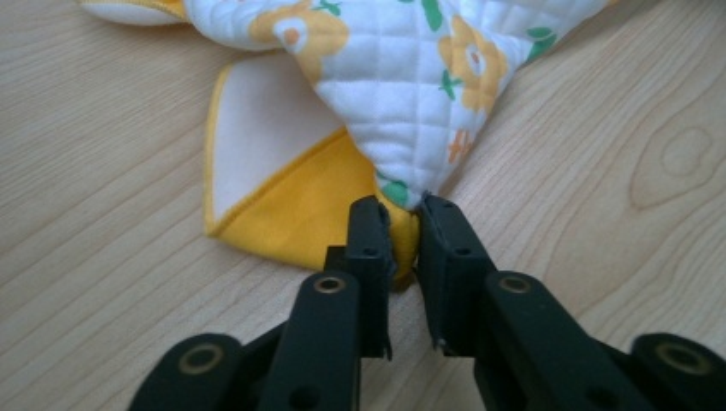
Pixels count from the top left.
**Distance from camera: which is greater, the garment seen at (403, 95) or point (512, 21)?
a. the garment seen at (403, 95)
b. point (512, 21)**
b.

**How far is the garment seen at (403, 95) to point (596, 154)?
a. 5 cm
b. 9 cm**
b.

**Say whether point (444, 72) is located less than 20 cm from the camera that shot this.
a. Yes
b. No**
a.

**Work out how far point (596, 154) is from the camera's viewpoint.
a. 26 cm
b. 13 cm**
b.

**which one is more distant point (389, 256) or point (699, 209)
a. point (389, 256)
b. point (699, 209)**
b.

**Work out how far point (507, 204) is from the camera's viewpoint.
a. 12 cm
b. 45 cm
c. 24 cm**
a.

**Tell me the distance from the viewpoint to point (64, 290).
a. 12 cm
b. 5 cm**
a.

